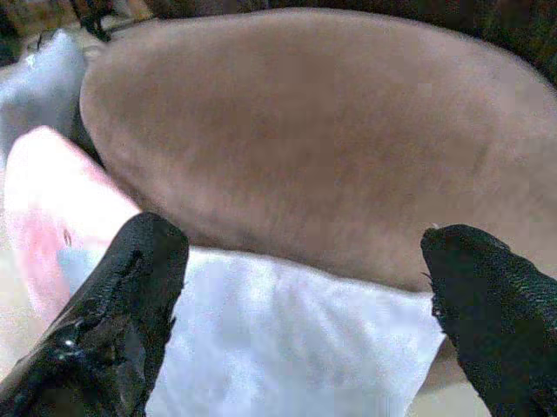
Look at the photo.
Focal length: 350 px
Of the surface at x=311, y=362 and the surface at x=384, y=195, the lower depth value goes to the surface at x=311, y=362.
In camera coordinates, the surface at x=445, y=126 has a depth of 31.5 centimetres.
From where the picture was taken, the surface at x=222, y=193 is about 29.5 centimetres away.
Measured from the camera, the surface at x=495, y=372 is 7.1 centimetres away.
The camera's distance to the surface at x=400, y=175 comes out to 27.7 centimetres.
